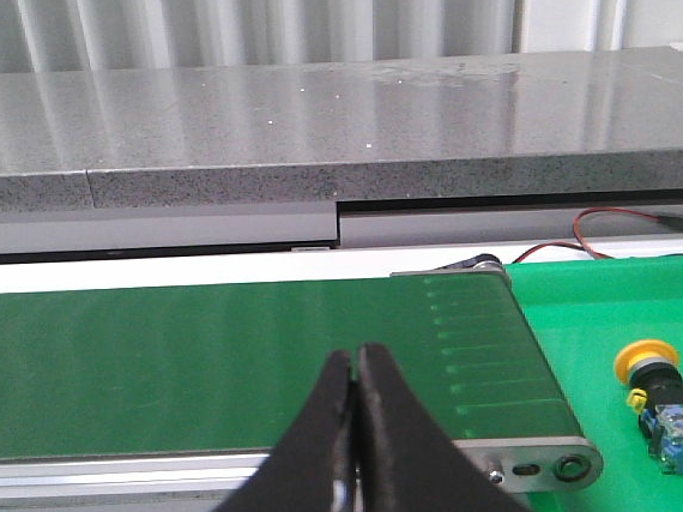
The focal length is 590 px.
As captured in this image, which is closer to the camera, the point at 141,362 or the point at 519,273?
the point at 141,362

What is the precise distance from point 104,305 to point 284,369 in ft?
0.462

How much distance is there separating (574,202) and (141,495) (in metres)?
0.475

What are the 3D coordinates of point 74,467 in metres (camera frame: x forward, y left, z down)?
(0.271, 0.118, 0.094)

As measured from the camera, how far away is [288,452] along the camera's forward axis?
0.257ft

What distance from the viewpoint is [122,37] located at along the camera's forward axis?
39.55 inches

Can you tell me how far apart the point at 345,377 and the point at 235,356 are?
0.241m

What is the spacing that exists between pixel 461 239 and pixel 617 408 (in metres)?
0.255

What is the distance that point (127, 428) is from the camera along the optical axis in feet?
0.937

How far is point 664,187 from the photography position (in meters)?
0.560

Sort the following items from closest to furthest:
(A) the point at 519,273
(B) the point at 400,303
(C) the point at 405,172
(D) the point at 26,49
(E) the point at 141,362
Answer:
(E) the point at 141,362
(B) the point at 400,303
(A) the point at 519,273
(C) the point at 405,172
(D) the point at 26,49

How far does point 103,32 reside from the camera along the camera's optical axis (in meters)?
0.994

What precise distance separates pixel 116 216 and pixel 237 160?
0.437 ft

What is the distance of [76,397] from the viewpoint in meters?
0.307

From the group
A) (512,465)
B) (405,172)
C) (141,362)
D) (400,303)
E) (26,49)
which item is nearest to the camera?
(512,465)

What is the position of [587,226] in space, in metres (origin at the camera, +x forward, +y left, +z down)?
(0.595, -0.249, -0.030)

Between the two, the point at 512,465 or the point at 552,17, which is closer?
the point at 512,465

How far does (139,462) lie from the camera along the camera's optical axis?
0.269m

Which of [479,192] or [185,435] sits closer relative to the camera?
[185,435]

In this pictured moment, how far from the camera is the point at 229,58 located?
1.014m

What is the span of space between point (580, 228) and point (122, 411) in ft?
1.545

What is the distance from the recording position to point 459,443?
265 mm

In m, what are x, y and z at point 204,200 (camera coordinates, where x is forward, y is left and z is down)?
(0.561, 0.130, -0.053)
